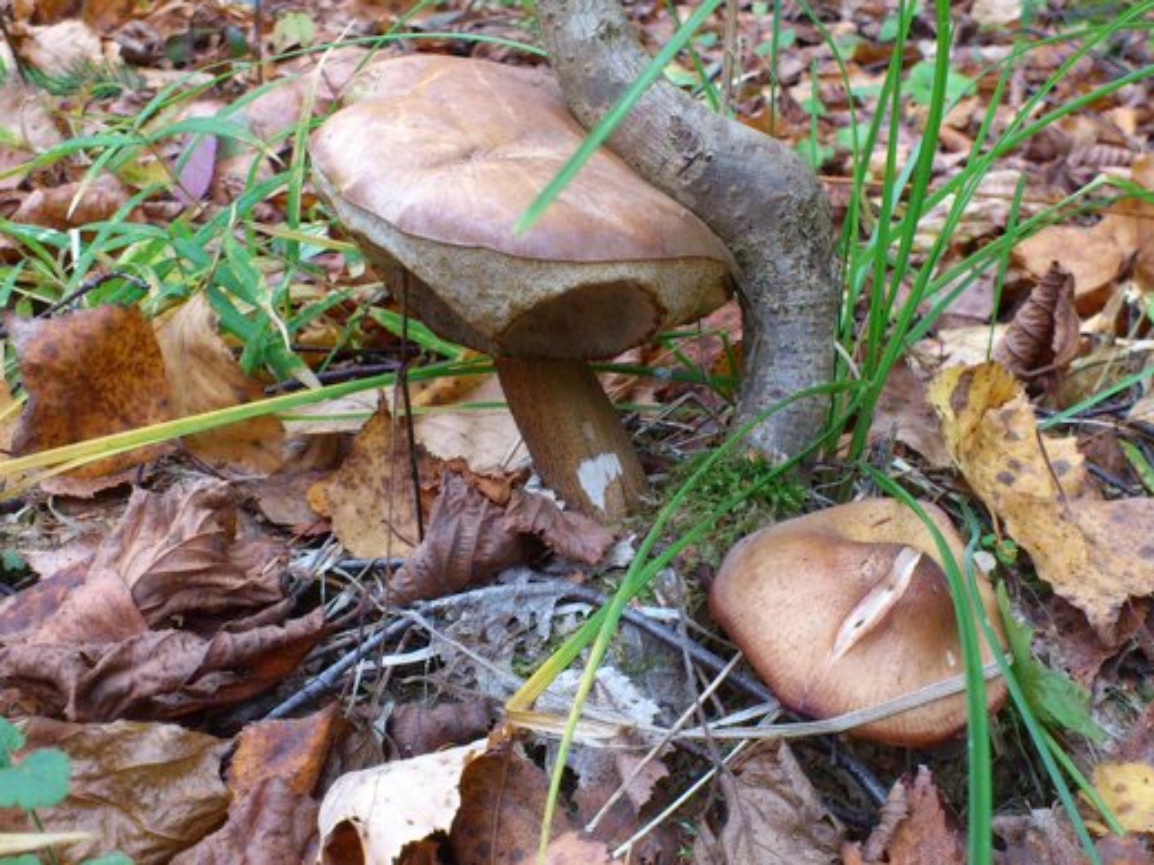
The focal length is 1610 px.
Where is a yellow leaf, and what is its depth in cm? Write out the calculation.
Location: (1050, 494)
Opposite edges: (939, 374), (1141, 594)
Size in the image = √((1141 − 939)² + (594 − 374)²) = 299 px
Physical size ≈ 8.7 cm
Depth = focal length × physical size ÷ size in the image = 1610 × 8.7 ÷ 299 = 46.8 cm
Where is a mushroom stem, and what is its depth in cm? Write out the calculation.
Location: (574, 434)
Opposite edges: (523, 361), (628, 512)
Size in the image = √((628 − 523)² + (512 − 361)²) = 184 px
Physical size ≈ 5.4 cm
Depth = focal length × physical size ÷ size in the image = 1610 × 5.4 ÷ 184 = 47.2 cm
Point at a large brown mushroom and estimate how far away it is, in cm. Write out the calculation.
Location: (499, 281)
Opposite edges: (374, 63), (641, 494)
Size in the image = √((641 − 374)² + (494 − 63)²) = 507 px
Physical size ≈ 12.8 cm
Depth = focal length × physical size ÷ size in the image = 1610 × 12.8 ÷ 507 = 40.6 cm
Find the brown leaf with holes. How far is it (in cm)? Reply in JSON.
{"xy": [150, 619], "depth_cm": 44.4}
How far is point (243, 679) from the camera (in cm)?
43.0
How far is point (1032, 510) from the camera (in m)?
0.463
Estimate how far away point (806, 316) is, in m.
0.457
